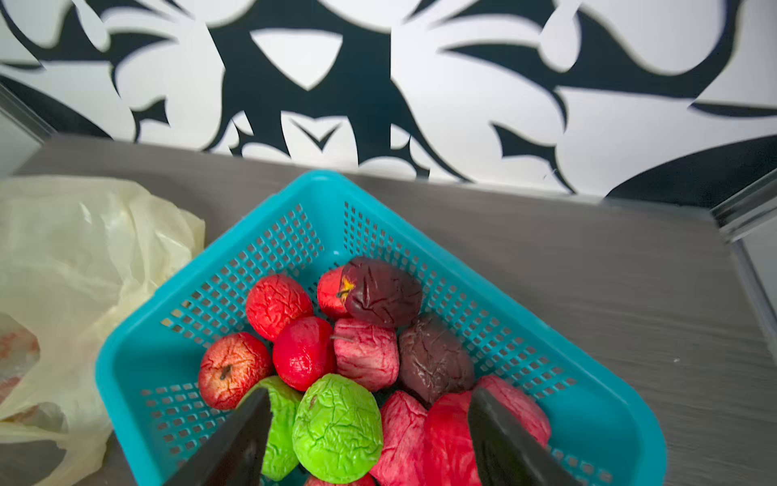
Query: how far left or right do the fingers have to go to be in line with the teal basket at (272, 248)
A rough figure will do.
Result: My estimate is 11 cm left.
Query: Does the ray from the fingers go within 3 cm of the dark red apple at (387, 291)? Answer yes or no.
Result: No.
Query: Question for the scene: gripper goes 20 cm ahead in its facing direction — is the dark red apple at (387, 291) still beyond it? Answer yes or no.
Result: No.
Query: Distance the end effector must still advance to draw level with the teal basket at (272, 248)? A rough figure will do.
Result: Estimated 20 cm.
